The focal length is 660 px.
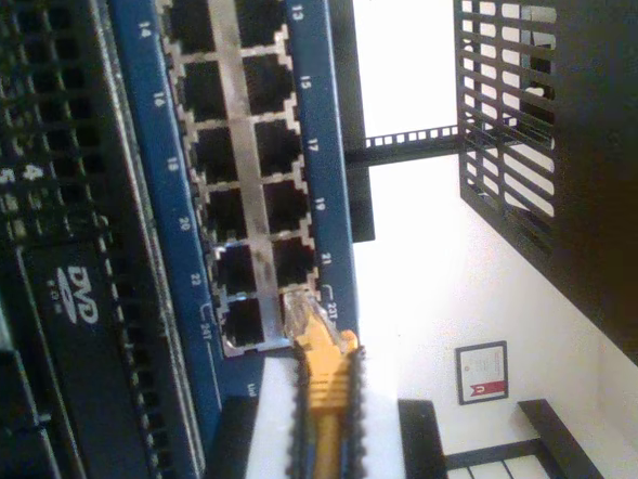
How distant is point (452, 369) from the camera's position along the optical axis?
2.180 m

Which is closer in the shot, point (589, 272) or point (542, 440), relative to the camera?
point (589, 272)

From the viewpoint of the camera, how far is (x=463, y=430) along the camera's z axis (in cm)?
223.3

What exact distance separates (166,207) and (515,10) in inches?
13.12

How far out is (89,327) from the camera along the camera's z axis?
5.60 inches

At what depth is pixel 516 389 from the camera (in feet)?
7.339

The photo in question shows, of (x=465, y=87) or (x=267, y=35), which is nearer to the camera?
(x=267, y=35)

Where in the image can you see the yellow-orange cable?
(326, 406)

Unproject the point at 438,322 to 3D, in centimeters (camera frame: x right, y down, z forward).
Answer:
(38.5, 26.8, 213.1)

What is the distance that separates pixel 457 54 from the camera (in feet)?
1.728

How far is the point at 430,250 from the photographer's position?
2.064 meters

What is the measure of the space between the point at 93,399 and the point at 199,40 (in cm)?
8.1

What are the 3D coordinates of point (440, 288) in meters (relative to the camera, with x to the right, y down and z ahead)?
(0.388, 0.158, 2.102)

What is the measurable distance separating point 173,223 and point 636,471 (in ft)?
7.665

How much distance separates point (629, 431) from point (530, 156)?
2080 millimetres

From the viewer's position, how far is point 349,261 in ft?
0.515

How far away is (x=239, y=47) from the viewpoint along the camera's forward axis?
5.39 inches

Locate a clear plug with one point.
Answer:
(308, 319)

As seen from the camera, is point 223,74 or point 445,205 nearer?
point 223,74
